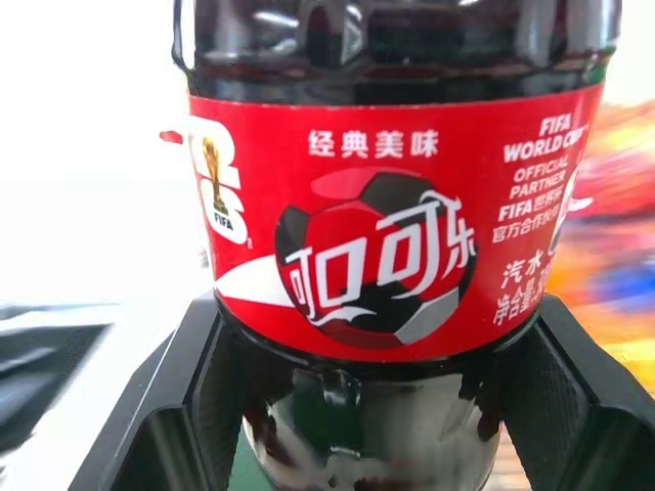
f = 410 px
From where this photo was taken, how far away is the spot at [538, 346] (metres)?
0.068m
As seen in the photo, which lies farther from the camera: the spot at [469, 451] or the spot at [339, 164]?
the spot at [469, 451]
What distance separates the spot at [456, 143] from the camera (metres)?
0.050m
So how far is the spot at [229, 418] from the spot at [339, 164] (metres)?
0.050m
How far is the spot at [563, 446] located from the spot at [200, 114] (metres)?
0.075m
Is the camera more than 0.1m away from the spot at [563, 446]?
no
